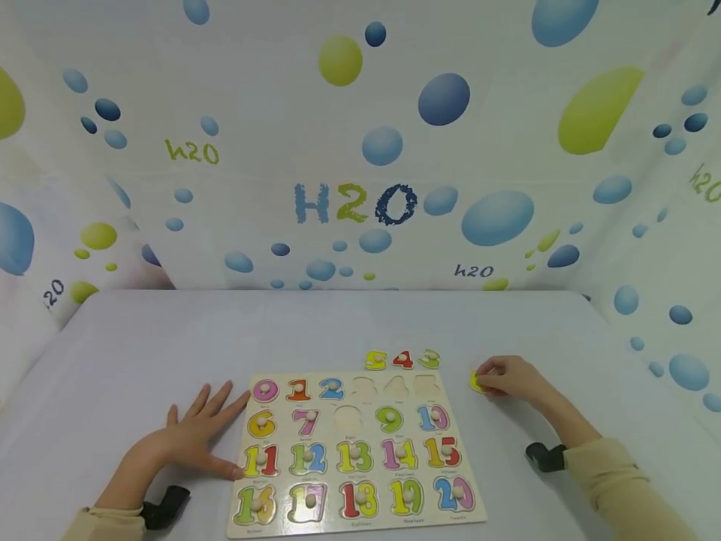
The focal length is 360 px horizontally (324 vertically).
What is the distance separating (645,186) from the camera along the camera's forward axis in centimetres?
64.3

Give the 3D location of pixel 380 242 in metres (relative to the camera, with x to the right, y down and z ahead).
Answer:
(0.035, -0.057, 0.657)

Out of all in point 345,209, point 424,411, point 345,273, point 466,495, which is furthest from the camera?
point 345,273

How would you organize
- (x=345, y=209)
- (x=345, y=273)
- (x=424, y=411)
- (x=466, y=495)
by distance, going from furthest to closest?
1. (x=345, y=273)
2. (x=345, y=209)
3. (x=424, y=411)
4. (x=466, y=495)

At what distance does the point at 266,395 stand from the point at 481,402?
0.32 metres

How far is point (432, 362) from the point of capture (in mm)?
605

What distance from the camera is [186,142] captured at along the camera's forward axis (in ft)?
1.67

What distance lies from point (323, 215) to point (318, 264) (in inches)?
5.15

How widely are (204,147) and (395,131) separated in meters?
0.27

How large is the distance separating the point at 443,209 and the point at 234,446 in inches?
19.54

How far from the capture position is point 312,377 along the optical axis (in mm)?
555

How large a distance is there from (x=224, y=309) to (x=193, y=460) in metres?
0.32

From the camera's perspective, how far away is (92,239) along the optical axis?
61.4 centimetres

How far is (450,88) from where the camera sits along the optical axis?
0.47 meters

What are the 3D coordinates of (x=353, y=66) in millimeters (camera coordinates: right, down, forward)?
(-9, -271, 430)

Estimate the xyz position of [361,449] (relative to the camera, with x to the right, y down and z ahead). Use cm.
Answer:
(0.1, 26.0, 47.3)

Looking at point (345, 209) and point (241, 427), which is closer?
point (241, 427)

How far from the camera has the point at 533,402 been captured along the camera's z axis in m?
0.49

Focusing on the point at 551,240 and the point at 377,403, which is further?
the point at 551,240

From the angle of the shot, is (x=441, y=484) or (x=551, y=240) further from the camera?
(x=551, y=240)

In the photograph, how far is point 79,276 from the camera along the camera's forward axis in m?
0.63

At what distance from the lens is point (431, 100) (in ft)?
1.58

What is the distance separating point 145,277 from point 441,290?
60.6cm
